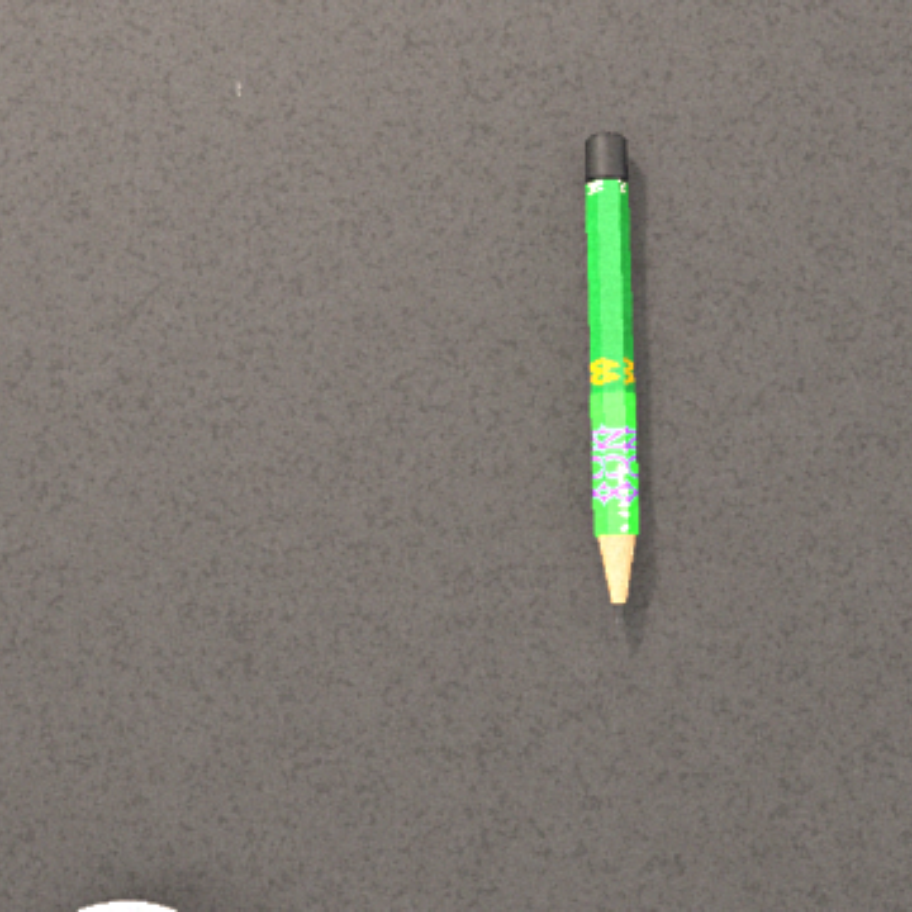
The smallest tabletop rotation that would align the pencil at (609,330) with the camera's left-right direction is 89 deg.
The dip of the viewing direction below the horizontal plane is 85 deg.
